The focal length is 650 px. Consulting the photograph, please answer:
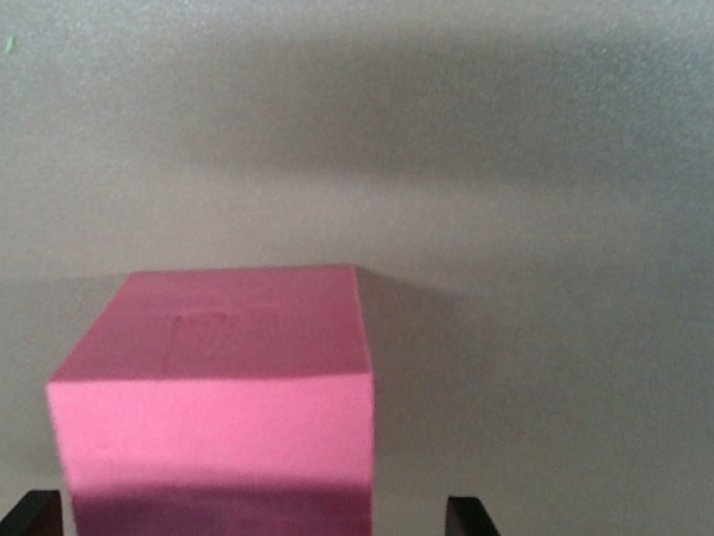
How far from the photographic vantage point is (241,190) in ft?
0.54

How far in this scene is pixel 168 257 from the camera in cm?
16.9

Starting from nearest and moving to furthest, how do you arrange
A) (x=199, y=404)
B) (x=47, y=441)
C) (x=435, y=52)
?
(x=199, y=404)
(x=435, y=52)
(x=47, y=441)

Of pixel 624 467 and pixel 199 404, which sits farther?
pixel 624 467

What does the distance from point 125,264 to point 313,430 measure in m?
0.08

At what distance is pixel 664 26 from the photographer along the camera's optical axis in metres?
0.16

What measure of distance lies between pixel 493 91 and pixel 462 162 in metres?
0.02

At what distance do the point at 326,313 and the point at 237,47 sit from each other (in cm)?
6.7

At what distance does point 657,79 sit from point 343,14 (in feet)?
0.25

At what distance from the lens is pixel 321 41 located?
0.15m

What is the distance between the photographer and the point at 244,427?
119mm

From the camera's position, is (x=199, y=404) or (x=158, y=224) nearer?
(x=199, y=404)

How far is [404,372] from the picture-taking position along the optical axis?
0.596 feet

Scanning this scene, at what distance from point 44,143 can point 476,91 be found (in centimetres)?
10.7

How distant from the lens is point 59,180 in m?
0.16

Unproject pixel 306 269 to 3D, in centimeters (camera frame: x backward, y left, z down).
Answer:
(-16.9, 1.3, 0.1)

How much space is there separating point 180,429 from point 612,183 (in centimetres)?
11.9

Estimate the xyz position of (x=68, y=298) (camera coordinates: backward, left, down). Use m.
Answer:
(-0.170, 0.079, 0.008)

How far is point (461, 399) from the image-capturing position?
0.18 meters

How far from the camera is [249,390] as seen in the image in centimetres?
11.7

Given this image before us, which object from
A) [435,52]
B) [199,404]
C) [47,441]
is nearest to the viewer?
[199,404]

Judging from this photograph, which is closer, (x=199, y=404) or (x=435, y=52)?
(x=199, y=404)

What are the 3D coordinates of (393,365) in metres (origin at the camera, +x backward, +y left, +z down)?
(-0.181, -0.010, 0.027)
